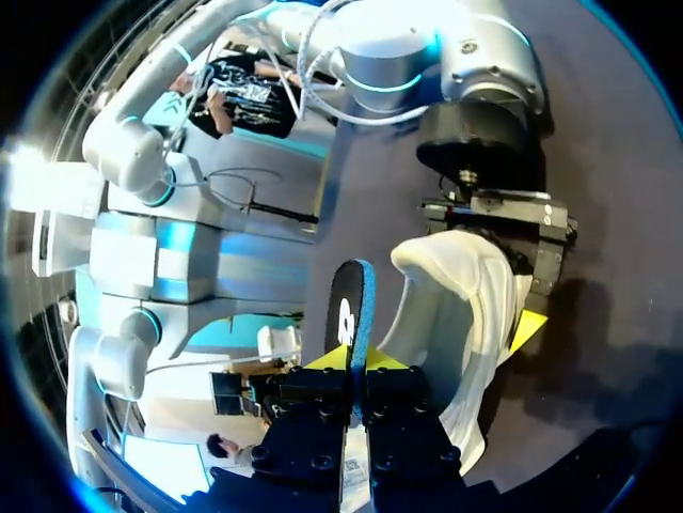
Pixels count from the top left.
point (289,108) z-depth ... 933 mm.
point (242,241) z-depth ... 667 mm.
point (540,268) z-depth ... 115 mm.
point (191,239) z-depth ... 468 mm.
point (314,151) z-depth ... 2276 mm.
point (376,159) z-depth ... 345 mm.
